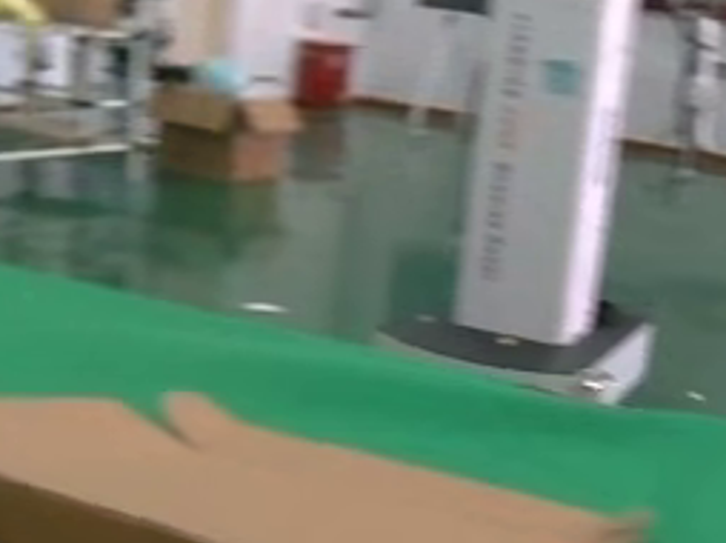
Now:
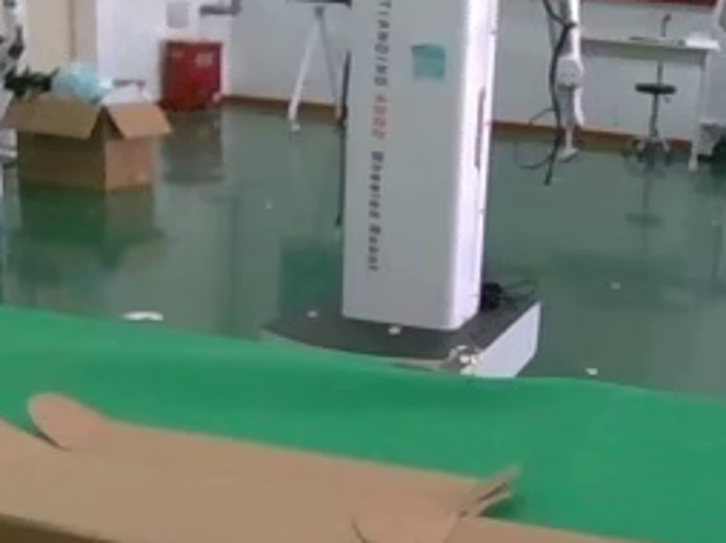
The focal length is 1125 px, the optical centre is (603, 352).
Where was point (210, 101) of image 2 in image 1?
[338, 101]
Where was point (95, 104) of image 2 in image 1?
[229, 98]
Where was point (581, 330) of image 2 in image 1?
[688, 353]
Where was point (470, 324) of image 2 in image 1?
[582, 340]
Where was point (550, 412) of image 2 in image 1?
[681, 449]
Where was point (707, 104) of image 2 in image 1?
out of view
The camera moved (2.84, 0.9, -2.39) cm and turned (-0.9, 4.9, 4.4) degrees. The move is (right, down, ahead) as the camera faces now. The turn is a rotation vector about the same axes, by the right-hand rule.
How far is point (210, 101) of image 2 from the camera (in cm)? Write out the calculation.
Same point in image 1: (338, 101)
Lens distortion: small
Without the rotation = (338, 101) rotated by (0.9, -4.9, -4.4) degrees = (213, 101)
Disparity in x = 213 - 210 = 3 px, too small to triangulate
Depth by eye ≈ 699.9 cm
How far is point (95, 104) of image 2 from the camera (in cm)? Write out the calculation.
Same point in image 1: (229, 98)
Lens distortion: small
Without the rotation = (229, 98) rotated by (0.9, -4.9, -4.4) degrees = (97, 105)
Disparity in x = 97 - 95 = 2 px, too small to triangulate
Depth by eye ≈ 509.7 cm
